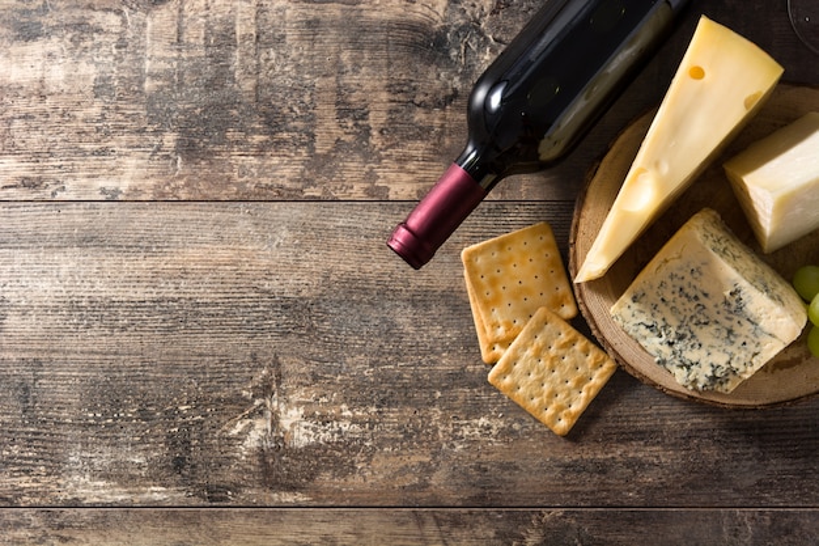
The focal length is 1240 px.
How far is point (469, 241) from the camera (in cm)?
90.4
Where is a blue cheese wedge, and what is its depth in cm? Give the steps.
Pixel: (711, 308)
Endpoints: (637, 276), (794, 339)
Size in pixels = √((794 - 637)² + (339 - 276)²) = 169 px
True size ≈ 11.3 cm
Depth = focal length · true size / size in pixels = 1240 · 11.3 / 169 = 82.9 cm
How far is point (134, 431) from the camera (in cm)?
92.6
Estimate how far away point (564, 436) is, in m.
0.903
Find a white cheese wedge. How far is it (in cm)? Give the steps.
Pixel: (684, 132)
Endpoints: (582, 282), (747, 41)
Size in pixels = √((747 - 582)² + (282 - 41)²) = 292 px
True size ≈ 18.6 cm
Depth = focal length · true size / size in pixels = 1240 · 18.6 / 292 = 79.0 cm
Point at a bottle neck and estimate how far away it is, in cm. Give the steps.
Pixel: (436, 216)
Endpoints: (402, 257), (471, 177)
Size in pixels = √((471 - 402)² + (257 - 177)²) = 106 px
True size ≈ 6.6 cm
Depth = focal length · true size / size in pixels = 1240 · 6.6 / 106 = 77.2 cm
